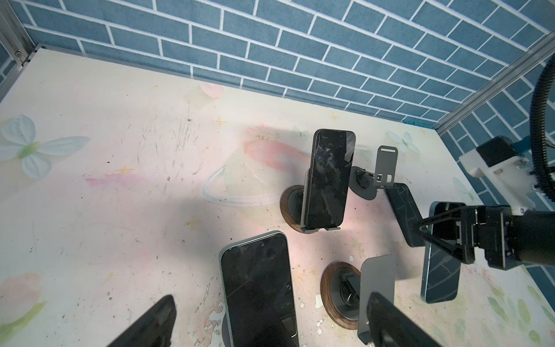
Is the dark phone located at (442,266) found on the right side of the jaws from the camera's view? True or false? true
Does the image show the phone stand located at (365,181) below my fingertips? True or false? false
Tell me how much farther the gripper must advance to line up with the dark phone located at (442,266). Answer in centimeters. 16.0 cm
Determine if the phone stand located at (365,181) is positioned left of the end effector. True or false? false
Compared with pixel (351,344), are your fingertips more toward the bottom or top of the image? top
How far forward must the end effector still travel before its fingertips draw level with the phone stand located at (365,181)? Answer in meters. 0.359 m
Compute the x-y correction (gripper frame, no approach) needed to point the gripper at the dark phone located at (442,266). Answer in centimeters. right: 27.7 cm; down: 15.2 cm
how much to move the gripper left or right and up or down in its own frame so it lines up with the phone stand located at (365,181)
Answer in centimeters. right: 23.3 cm; down: 10.4 cm
